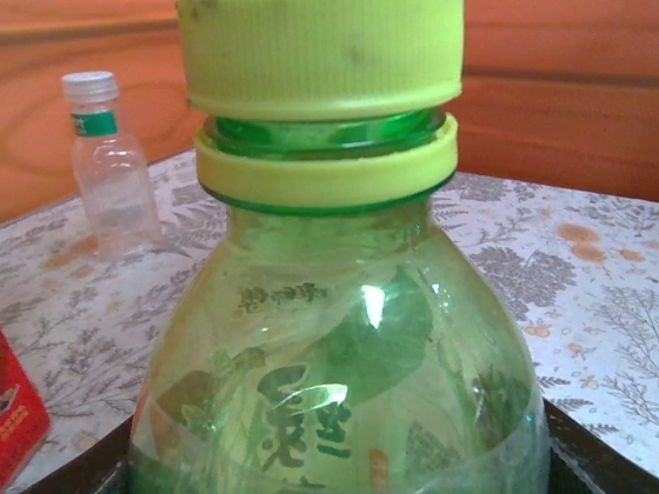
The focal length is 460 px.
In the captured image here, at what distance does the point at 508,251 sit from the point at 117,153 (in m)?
0.36

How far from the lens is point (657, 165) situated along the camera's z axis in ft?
1.80

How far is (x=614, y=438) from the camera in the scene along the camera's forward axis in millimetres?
252

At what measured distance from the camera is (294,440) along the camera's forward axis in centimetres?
4.9

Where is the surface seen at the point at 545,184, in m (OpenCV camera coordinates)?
(0.295, -0.086, 0.618)

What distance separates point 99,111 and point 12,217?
276mm

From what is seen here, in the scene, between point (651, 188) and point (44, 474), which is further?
point (651, 188)

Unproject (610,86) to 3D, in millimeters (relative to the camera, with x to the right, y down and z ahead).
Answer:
(336, -192, 534)

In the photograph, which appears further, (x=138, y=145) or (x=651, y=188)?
(x=651, y=188)

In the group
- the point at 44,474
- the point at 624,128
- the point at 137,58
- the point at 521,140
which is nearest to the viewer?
the point at 44,474

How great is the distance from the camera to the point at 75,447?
25.7 cm

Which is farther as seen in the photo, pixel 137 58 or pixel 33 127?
pixel 137 58

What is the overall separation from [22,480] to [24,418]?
0.104 feet

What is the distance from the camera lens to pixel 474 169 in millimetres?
652

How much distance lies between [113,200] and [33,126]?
24.8 cm

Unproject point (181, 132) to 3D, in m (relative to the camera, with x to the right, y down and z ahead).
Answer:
(-0.246, -0.191, 0.763)

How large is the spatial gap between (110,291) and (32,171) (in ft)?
0.94

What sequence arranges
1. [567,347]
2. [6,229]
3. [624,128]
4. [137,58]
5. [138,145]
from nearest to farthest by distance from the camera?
[567,347], [138,145], [6,229], [624,128], [137,58]

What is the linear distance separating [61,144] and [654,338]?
2.185 feet

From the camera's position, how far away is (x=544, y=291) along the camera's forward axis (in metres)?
0.37

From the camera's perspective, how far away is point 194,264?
1.385 feet

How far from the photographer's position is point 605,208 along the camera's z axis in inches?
19.95

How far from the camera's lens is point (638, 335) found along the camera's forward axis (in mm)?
324
